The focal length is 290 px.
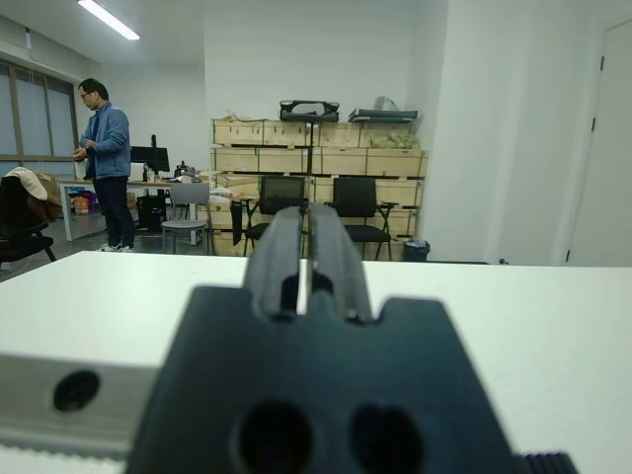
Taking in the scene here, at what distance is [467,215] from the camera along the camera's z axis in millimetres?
2487

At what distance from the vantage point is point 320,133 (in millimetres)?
2757

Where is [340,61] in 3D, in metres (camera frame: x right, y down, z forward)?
(0.415, -1.772, 2.916)

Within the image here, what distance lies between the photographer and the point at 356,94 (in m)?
2.969

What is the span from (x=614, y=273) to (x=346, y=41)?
3030 millimetres

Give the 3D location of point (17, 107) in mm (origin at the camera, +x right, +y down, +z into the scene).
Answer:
(-3545, -1656, 3561)

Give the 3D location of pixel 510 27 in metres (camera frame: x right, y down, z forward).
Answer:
(1.634, -1.636, 2.199)

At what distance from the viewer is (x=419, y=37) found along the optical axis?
2699mm

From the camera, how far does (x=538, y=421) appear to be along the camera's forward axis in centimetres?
23.8

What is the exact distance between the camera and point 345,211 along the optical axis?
251.8 cm

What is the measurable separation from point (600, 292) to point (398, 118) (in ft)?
8.394

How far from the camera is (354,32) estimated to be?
112.27 inches

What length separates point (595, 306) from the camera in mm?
460

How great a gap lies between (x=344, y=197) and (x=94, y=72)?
422.1 centimetres

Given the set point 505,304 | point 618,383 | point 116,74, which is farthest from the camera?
point 116,74

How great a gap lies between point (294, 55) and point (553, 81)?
2.238 m

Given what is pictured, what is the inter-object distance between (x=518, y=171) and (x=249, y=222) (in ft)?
7.496

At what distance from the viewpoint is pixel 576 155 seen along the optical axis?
7.561ft

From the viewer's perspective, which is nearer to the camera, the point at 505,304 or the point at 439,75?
the point at 505,304

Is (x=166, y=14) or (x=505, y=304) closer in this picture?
(x=505, y=304)

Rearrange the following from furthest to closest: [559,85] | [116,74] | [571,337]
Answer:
[116,74] > [559,85] > [571,337]

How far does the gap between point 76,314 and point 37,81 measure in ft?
16.897

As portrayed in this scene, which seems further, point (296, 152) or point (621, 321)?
point (296, 152)
